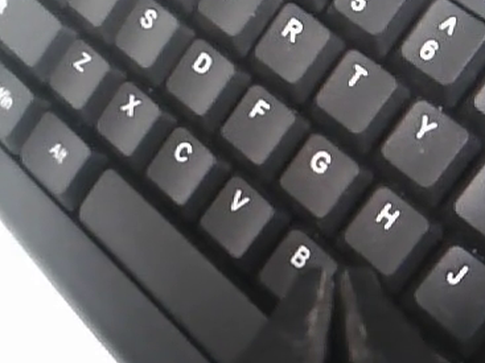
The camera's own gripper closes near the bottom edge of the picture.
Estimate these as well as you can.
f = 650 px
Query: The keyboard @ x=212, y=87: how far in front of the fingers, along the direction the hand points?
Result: 4.8 cm
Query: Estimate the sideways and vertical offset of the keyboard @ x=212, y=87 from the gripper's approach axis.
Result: 2.8 cm left / 3.8 cm up
